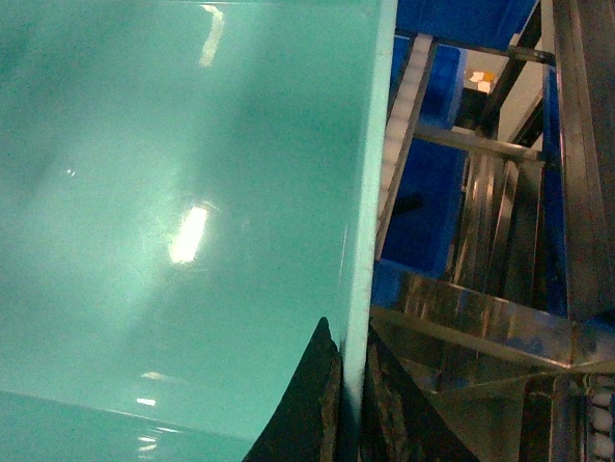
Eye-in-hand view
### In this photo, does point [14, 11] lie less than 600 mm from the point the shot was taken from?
yep

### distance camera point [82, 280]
195 mm

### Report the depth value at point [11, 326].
193 mm

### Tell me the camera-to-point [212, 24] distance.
230 mm

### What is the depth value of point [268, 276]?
186 mm

